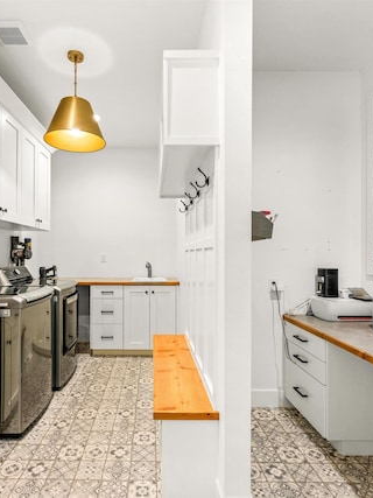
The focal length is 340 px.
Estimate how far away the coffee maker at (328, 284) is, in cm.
256.4
